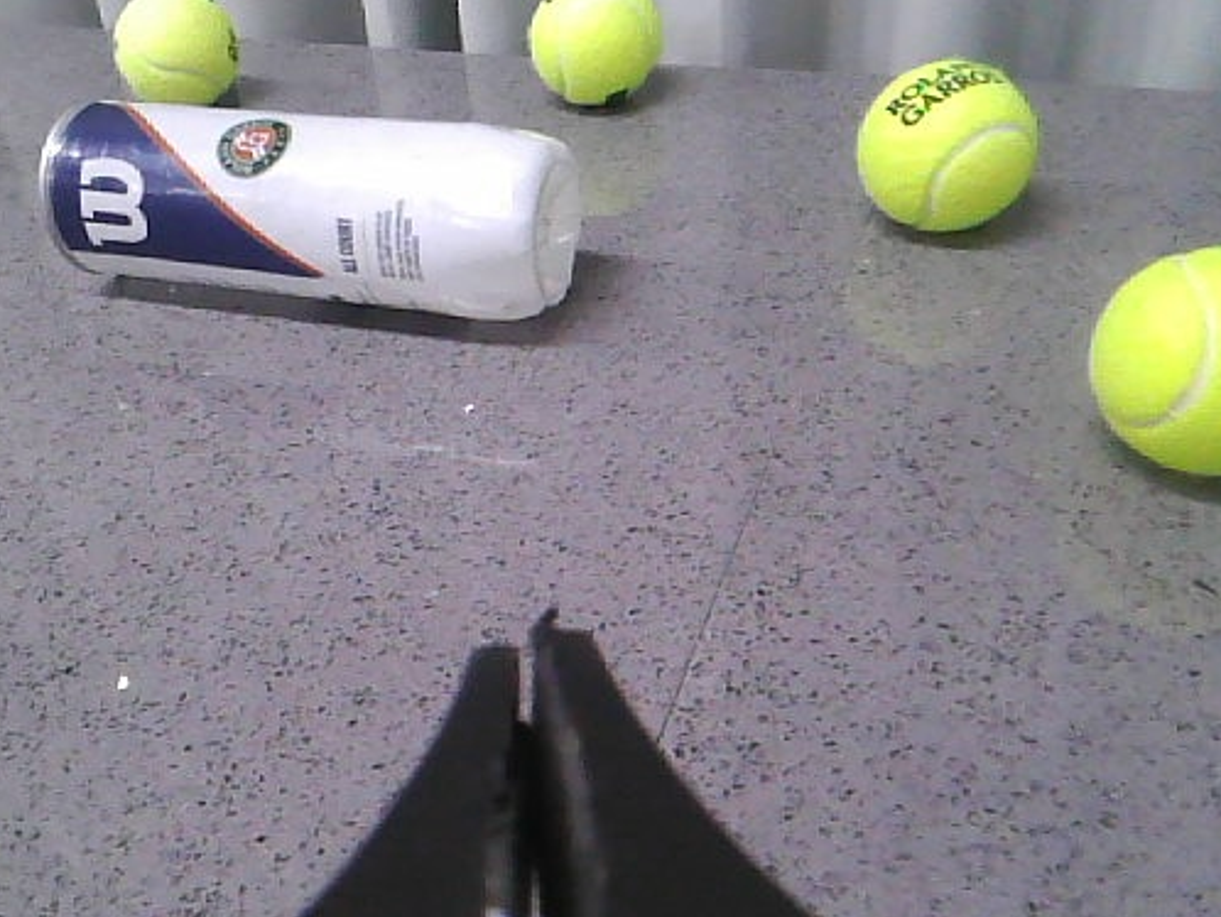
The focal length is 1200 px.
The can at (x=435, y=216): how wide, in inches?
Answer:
2.6 in.
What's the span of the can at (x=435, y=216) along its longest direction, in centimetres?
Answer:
20.7 cm.
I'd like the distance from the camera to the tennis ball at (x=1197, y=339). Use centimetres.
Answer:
32.0 cm.
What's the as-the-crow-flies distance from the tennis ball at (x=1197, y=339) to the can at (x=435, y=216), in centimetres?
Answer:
23.2 cm.
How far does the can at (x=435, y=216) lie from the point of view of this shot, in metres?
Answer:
0.409 m.
